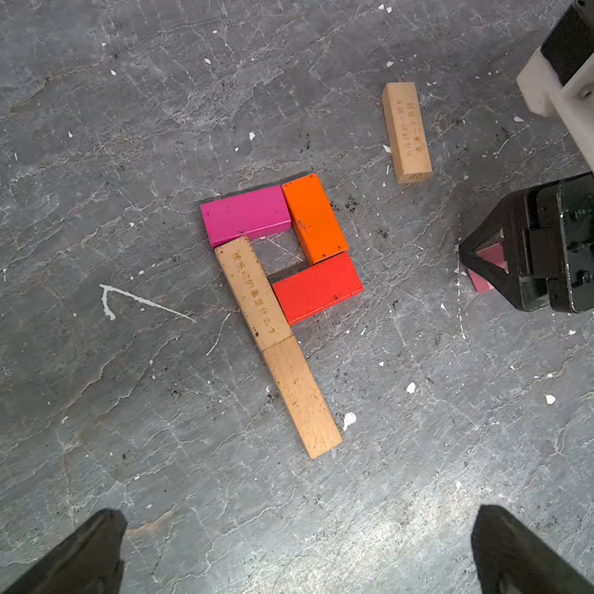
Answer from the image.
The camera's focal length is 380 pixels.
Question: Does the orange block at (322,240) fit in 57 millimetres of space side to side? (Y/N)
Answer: Y

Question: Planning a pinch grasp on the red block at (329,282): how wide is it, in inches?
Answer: 1.2

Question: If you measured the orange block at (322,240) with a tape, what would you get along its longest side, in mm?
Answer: 60

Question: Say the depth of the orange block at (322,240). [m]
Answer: 0.274

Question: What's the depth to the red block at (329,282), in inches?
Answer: 10.6

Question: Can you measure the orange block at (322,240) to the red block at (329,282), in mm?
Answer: 30

